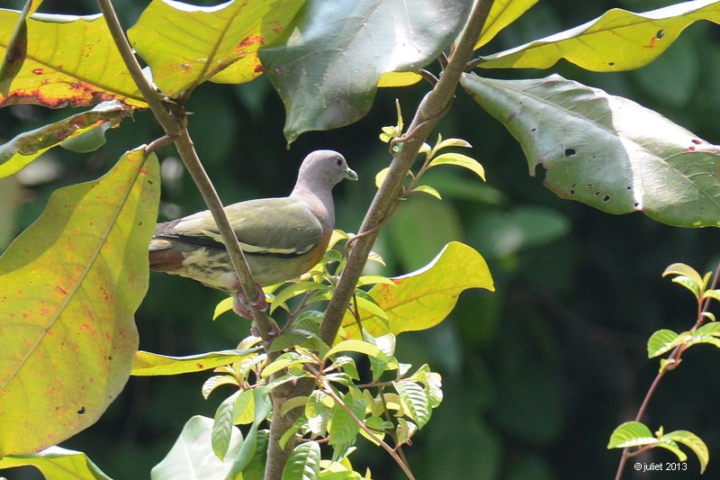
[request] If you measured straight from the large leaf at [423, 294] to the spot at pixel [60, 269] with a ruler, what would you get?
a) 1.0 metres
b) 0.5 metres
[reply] b
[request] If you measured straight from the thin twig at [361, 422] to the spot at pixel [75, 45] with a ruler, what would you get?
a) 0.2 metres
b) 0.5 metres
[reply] b
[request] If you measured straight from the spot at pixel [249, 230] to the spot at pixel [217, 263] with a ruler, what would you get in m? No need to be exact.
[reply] 0.1 metres
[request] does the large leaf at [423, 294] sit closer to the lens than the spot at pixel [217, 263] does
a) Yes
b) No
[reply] a
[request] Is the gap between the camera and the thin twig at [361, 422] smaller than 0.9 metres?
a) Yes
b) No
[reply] b
